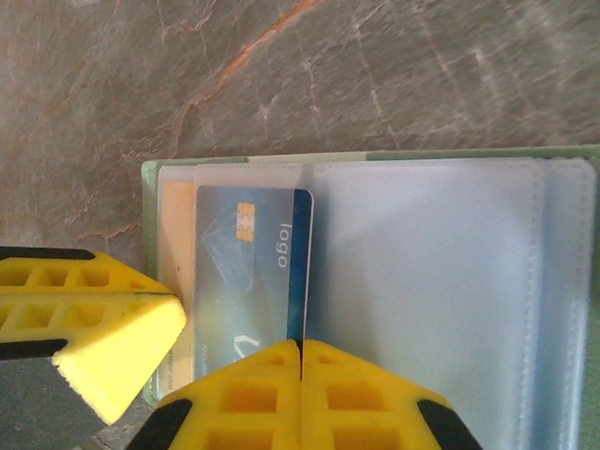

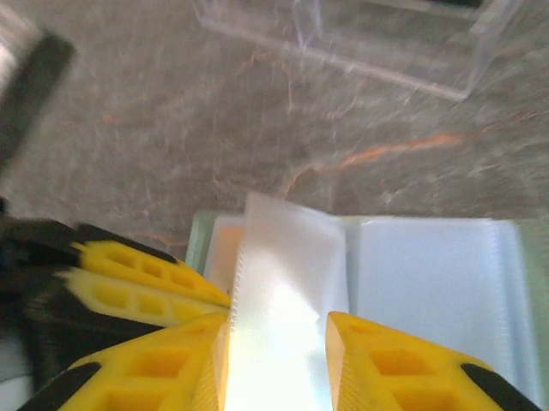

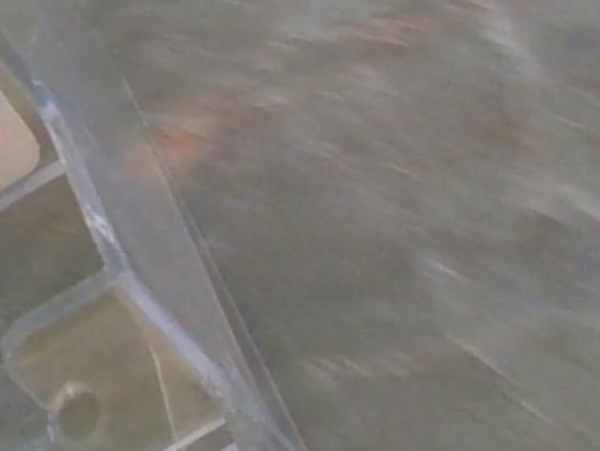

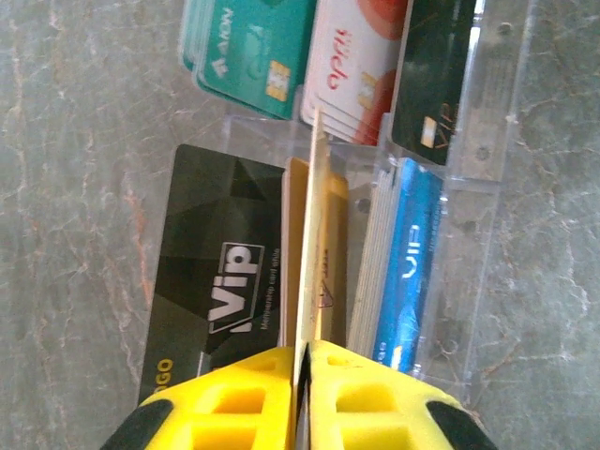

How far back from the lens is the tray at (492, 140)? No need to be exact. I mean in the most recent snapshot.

182 millimetres

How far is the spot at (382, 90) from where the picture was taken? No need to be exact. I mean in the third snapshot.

138 millimetres

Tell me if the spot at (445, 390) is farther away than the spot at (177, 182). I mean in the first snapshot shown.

No

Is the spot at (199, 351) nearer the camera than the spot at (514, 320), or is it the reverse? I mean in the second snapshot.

The spot at (199, 351)

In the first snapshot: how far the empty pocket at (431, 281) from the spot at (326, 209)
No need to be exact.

32 millimetres

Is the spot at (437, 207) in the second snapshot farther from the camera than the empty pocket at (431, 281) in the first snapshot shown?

Yes

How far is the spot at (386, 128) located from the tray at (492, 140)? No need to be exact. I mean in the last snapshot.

87 millimetres

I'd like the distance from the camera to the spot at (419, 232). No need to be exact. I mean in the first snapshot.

85 millimetres

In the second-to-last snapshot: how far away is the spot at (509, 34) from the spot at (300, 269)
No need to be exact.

53 millimetres

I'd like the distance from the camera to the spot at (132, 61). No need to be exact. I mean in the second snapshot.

269 millimetres

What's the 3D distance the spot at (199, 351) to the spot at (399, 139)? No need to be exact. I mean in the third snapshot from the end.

137 millimetres

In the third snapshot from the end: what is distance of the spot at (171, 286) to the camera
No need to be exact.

116 millimetres

